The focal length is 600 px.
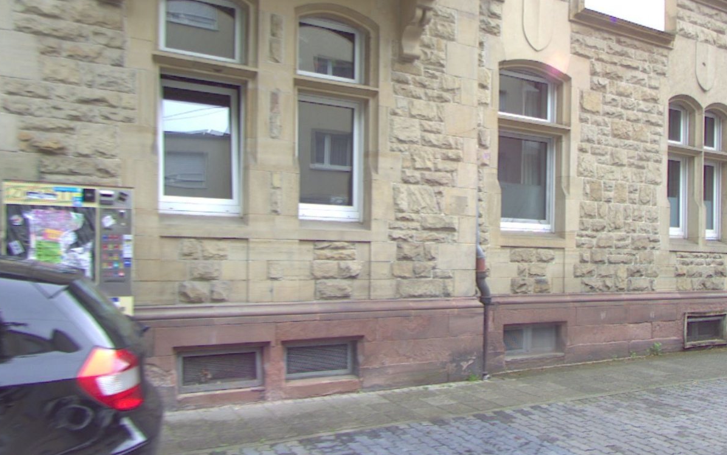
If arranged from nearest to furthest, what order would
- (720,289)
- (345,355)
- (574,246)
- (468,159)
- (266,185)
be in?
(266,185), (345,355), (468,159), (574,246), (720,289)

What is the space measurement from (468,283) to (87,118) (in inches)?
166

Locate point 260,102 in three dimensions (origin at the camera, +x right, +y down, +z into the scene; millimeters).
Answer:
(-972, -1135, 5777)

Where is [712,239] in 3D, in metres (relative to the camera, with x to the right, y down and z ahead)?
(5.67, 0.18, 9.51)

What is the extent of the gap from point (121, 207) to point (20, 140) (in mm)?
911

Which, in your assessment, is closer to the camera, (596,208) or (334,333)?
(334,333)

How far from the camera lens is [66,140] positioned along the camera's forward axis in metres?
4.99

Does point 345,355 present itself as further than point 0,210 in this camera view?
Yes

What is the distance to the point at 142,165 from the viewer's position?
17.3ft

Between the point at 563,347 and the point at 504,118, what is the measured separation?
2978 mm

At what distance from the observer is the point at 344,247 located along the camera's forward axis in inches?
243

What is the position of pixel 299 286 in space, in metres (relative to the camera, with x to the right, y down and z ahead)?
(-0.63, 0.56, 5.91)

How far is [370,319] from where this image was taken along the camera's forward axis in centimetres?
619

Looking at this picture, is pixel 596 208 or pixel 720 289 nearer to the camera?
pixel 596 208

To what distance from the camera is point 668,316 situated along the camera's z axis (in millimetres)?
8796

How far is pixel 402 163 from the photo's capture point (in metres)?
6.45

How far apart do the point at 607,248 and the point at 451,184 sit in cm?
296

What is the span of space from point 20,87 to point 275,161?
6.99ft

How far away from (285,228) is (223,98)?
1.43 m

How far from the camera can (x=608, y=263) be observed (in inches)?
326

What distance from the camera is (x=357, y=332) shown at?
611 cm

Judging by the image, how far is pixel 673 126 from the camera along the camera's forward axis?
9472 millimetres

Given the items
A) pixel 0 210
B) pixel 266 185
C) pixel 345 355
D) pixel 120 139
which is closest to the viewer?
pixel 0 210
